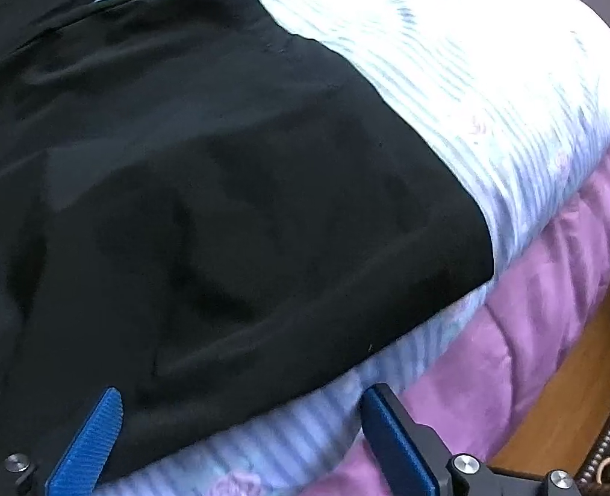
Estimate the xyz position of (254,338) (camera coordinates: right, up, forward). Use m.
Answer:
(-0.013, -0.023, 0.094)

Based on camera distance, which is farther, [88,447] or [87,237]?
[87,237]

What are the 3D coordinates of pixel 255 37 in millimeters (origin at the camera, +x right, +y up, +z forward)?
(-17, 91, 141)

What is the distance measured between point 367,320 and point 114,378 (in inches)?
2.93

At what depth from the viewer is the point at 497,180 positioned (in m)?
0.122

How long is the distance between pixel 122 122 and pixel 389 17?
0.476ft

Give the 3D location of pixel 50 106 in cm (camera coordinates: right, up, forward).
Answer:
(-11.0, 6.8, 13.0)

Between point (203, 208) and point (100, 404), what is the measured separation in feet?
0.203

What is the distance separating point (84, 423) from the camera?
73 mm

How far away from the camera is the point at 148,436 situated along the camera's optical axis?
86mm

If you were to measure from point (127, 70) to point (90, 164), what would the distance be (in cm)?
5.8

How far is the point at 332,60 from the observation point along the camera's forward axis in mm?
130

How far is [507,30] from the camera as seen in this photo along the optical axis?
0.569 feet

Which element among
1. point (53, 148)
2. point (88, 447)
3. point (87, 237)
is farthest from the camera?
point (53, 148)

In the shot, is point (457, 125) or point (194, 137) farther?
point (457, 125)

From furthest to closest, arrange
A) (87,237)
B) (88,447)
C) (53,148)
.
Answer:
(53,148), (87,237), (88,447)

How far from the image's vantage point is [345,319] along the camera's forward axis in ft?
0.320

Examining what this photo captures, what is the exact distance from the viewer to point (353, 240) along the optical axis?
0.101m

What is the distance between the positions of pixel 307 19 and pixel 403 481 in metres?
0.198

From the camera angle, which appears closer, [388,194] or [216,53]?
[388,194]

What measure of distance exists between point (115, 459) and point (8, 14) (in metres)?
0.285

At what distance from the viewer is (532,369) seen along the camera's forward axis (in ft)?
0.525

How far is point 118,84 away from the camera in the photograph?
0.134 m
